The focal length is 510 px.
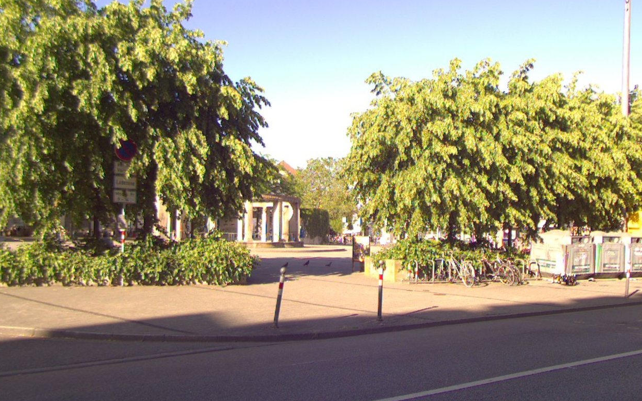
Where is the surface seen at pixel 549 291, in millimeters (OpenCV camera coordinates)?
(6056, 2303, 13208)

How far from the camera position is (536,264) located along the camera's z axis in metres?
17.1

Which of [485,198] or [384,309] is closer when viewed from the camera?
[384,309]

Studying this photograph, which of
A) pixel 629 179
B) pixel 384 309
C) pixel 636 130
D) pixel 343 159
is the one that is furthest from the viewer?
pixel 629 179

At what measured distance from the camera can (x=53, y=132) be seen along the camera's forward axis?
39.7 feet

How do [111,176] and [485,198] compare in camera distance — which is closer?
[111,176]

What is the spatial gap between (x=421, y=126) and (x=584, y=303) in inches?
263

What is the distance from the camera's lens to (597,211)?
1959 cm

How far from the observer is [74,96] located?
42.4ft

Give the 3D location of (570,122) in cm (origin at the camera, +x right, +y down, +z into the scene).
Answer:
(866, -260, 1758)

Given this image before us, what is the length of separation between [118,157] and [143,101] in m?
1.53

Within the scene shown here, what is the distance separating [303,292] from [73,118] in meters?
6.98

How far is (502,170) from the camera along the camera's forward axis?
15.9m

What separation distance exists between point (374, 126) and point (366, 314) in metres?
7.91

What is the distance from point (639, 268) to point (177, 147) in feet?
54.0

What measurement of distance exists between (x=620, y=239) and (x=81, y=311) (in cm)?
1705

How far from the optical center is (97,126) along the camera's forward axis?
12496 millimetres

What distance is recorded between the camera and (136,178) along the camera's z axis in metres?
14.1

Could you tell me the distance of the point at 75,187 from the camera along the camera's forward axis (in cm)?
1304

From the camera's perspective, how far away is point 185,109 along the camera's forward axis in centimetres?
1358

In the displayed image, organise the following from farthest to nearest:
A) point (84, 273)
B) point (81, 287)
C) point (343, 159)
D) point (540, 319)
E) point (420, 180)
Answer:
1. point (343, 159)
2. point (420, 180)
3. point (84, 273)
4. point (81, 287)
5. point (540, 319)

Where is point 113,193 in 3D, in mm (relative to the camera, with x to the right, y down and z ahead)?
(-5262, -170, 13224)

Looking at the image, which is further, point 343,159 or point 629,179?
point 629,179
